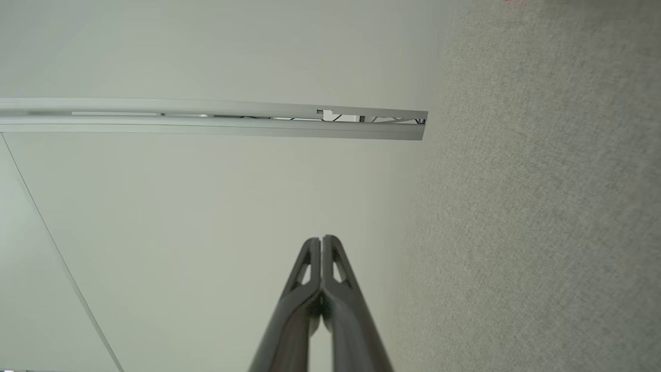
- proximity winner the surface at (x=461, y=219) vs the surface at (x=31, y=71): the surface at (x=461, y=219)
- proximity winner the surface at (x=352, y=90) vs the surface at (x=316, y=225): the surface at (x=352, y=90)
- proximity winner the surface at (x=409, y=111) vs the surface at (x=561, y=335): the surface at (x=561, y=335)
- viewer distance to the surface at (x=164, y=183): 0.689 m
